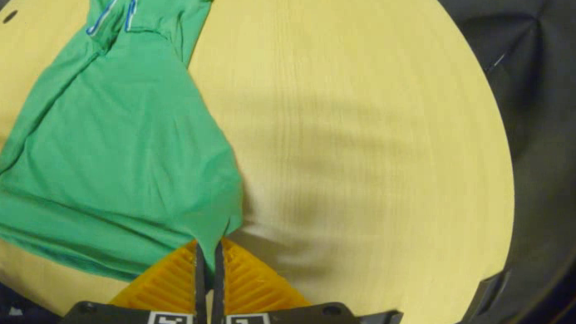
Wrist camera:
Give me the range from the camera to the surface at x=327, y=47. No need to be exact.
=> Around 29 centimetres.
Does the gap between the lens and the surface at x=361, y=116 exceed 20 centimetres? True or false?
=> True.
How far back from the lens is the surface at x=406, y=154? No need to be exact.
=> Around 26 centimetres.
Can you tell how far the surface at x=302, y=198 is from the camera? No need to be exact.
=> Around 23 centimetres.
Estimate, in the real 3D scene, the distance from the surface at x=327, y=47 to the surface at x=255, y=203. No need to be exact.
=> Around 22 centimetres.
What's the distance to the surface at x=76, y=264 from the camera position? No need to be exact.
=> Around 18 centimetres.
